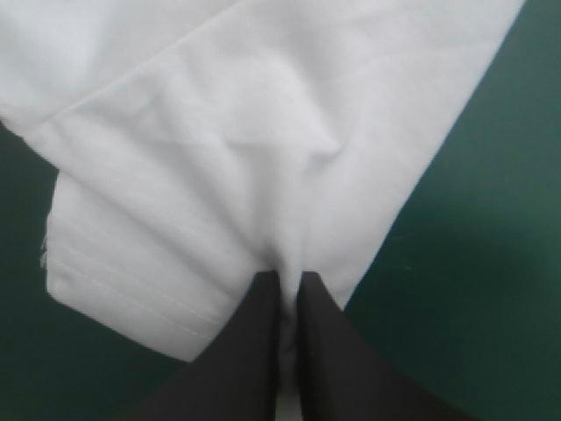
(1) Give the depth of the spot at pixel (493,325) relative to the camera. I need it in mm.
Solution: 126
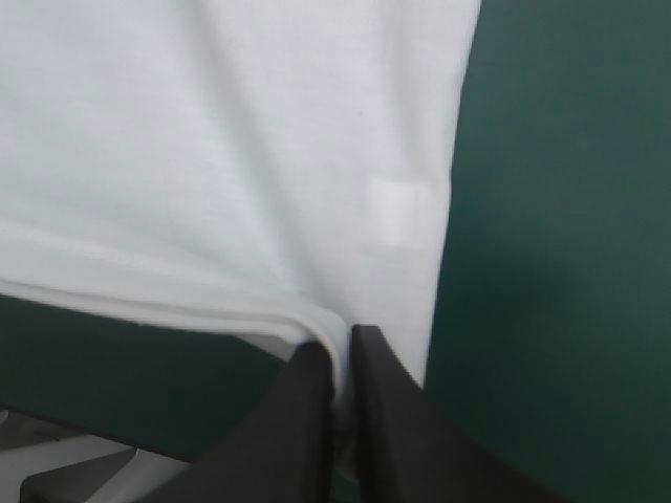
(2) Give the depth of the spot at pixel (669,352) relative to the camera. I need it in mm.
Solution: 163
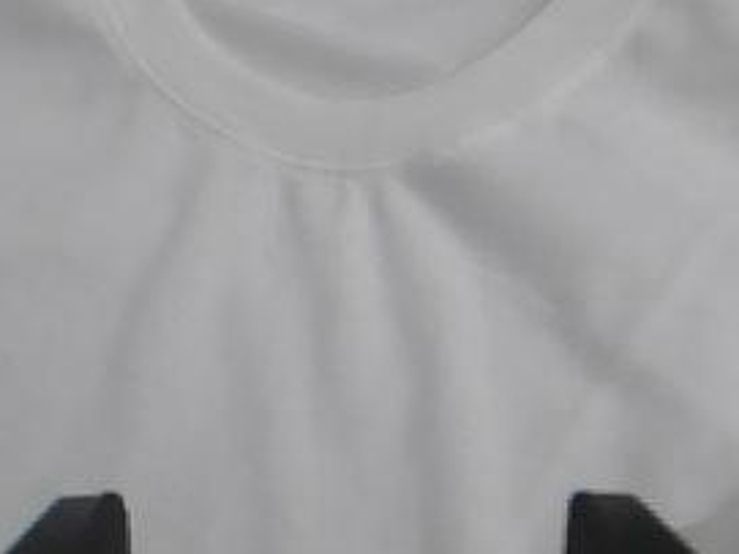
(3) Give the depth of the spot at pixel (132,85) relative to the camera. I need it in mm.
Solution: 389
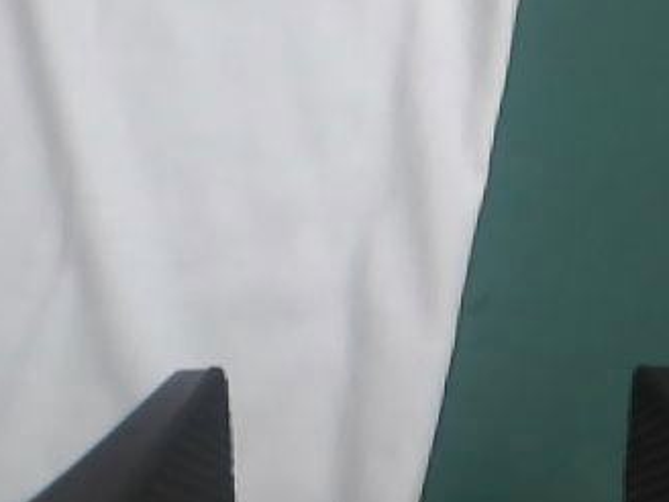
(4) Give the depth of the spot at pixel (170,292) relative to the camera. I need it in mm.
Solution: 304
